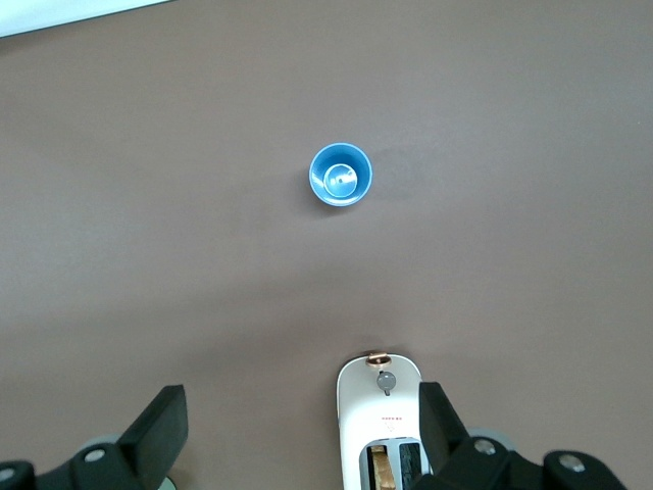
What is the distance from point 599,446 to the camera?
64.9 centimetres

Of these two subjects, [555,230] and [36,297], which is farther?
[36,297]

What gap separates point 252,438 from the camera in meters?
0.671

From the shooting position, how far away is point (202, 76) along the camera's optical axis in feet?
2.026

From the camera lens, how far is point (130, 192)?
0.639 m

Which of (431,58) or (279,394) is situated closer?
(431,58)

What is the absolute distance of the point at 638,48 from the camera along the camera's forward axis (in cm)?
58.7

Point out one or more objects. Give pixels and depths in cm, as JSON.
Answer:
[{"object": "toaster", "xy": [381, 424], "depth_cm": 48.1}]

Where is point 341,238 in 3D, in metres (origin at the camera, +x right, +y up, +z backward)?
(0.019, 0.013, -0.633)

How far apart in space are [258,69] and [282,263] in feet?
1.006

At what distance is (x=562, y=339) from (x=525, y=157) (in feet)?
0.979

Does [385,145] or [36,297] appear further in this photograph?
[36,297]

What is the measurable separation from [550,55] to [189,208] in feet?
1.997

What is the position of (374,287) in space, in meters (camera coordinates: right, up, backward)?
(0.074, -0.066, -0.638)

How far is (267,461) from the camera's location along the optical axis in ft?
2.211

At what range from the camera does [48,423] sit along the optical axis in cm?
68.4

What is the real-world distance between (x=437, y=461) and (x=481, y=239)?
546 mm

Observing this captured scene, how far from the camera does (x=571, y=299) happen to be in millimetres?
627
